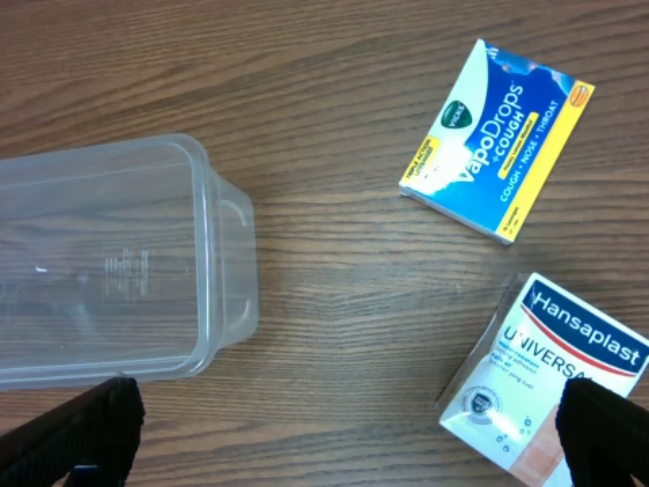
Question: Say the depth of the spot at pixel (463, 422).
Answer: 0.250 meters

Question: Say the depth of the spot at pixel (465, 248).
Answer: 0.298 meters

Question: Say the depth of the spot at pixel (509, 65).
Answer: 0.278 meters

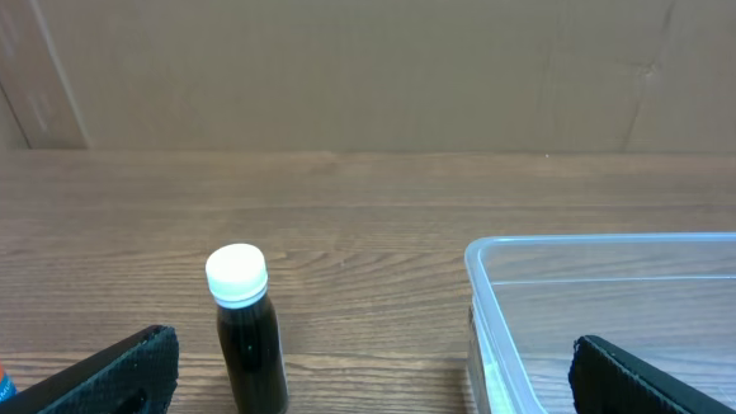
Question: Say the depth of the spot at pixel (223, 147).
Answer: 0.618 meters

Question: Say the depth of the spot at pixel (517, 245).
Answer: 0.240 meters

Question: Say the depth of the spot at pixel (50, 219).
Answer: 0.458 meters

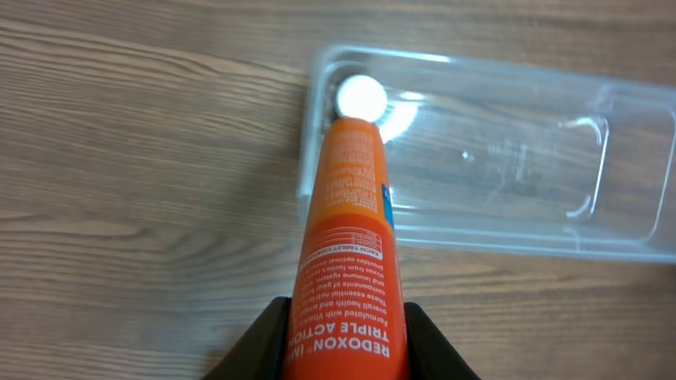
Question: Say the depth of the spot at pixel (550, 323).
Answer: 0.390 meters

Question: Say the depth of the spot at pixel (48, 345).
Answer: 0.341 meters

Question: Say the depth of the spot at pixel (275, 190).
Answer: 0.342 meters

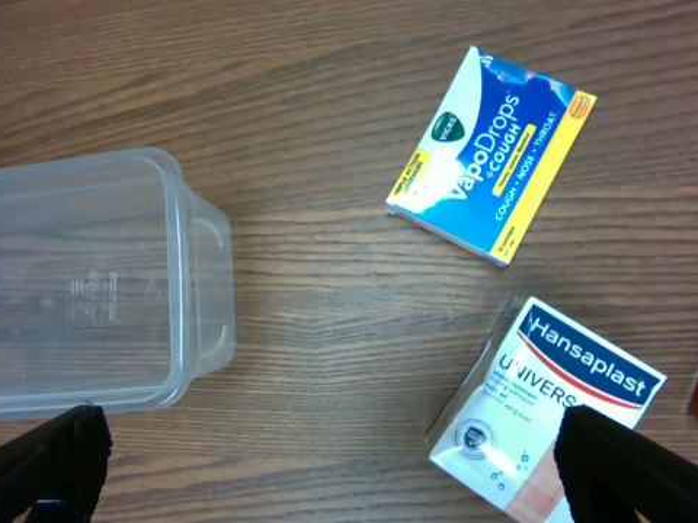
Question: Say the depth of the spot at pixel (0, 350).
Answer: 0.346 meters

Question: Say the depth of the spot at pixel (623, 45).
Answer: 0.309 meters

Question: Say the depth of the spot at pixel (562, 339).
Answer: 0.255 meters

